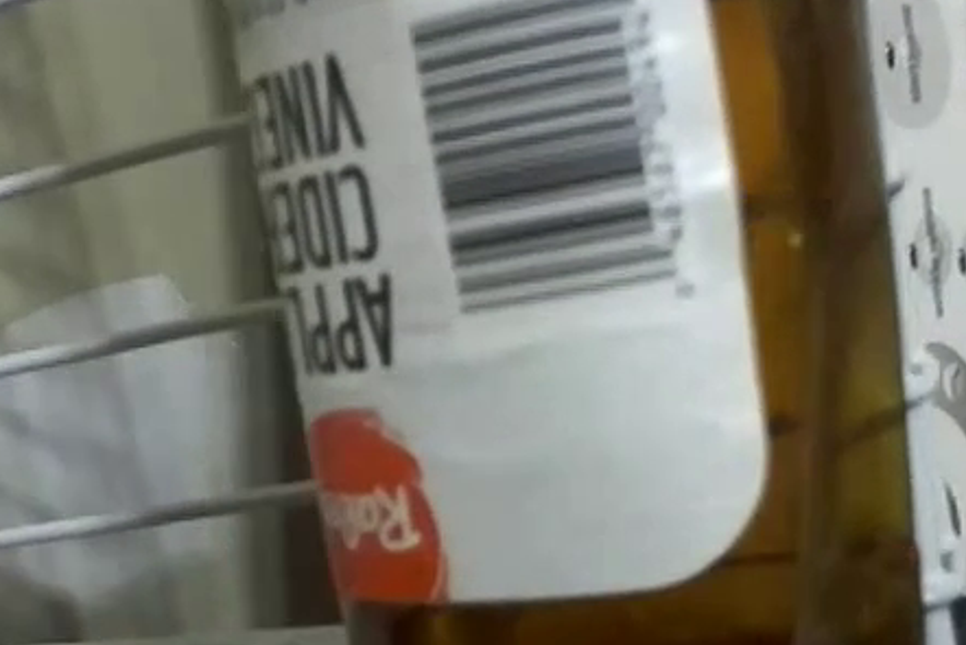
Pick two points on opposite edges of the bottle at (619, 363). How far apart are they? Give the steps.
Real size ≈ 6.0 cm
Edge pixels: (301, 399), (894, 333)
Size in the image = √((894 − 301)² + (399 − 333)²) = 597 px
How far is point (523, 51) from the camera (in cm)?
13.5
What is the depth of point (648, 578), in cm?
14.3
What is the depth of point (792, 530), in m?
0.148
